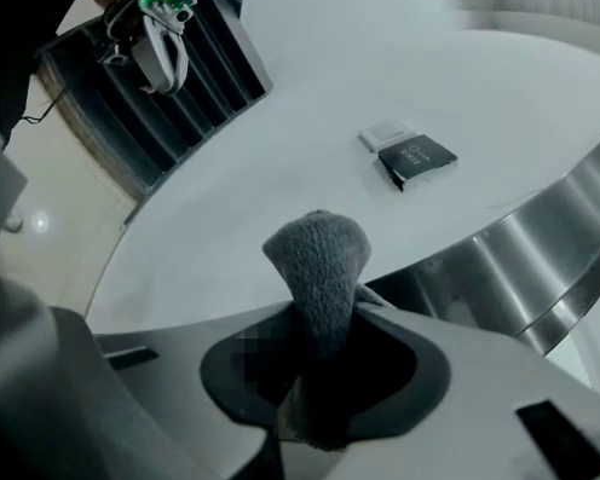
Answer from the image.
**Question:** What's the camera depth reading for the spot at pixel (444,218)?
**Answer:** Approximately 15.2 cm.

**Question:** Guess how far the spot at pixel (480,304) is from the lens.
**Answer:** I'd estimate 8.1 cm.

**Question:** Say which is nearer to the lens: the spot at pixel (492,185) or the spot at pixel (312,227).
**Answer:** That's the spot at pixel (312,227).

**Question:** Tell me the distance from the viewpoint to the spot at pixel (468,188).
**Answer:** The camera is 14.9 cm from the spot at pixel (468,188).

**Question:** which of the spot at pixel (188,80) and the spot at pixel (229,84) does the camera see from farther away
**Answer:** Looks like the spot at pixel (229,84).

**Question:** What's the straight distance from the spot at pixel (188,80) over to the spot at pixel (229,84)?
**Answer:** About 36.2 cm.

